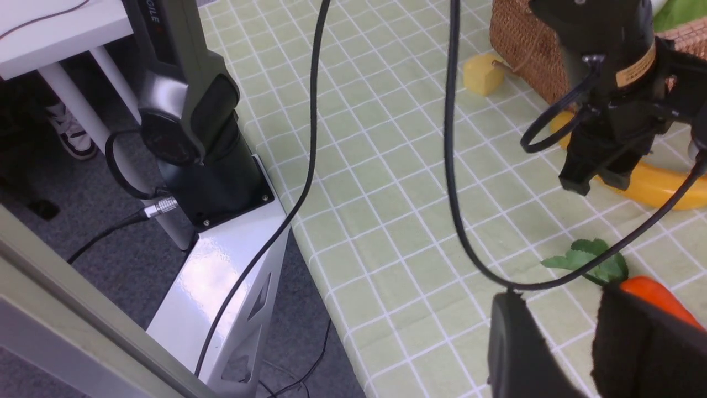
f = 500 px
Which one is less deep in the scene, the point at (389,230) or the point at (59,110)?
the point at (389,230)
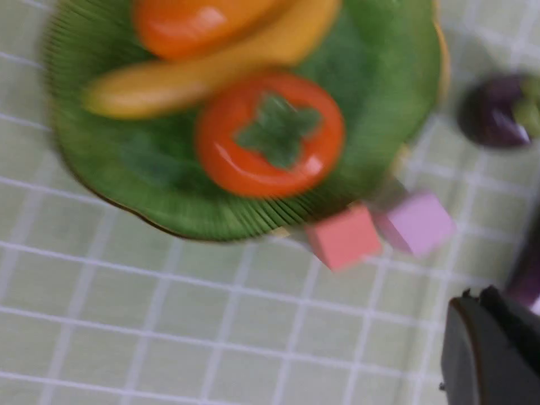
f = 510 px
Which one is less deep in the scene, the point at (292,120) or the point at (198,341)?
the point at (292,120)
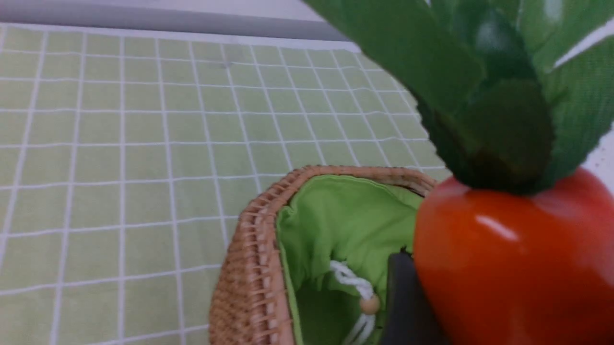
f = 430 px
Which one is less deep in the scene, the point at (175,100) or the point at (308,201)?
the point at (308,201)
